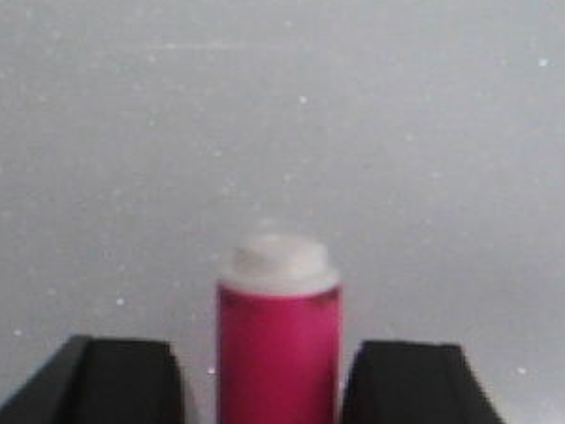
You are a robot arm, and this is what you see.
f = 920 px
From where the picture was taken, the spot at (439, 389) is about four inches away.
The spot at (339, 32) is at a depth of five inches.
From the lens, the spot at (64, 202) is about five inches away.
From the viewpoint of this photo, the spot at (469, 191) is five inches away.
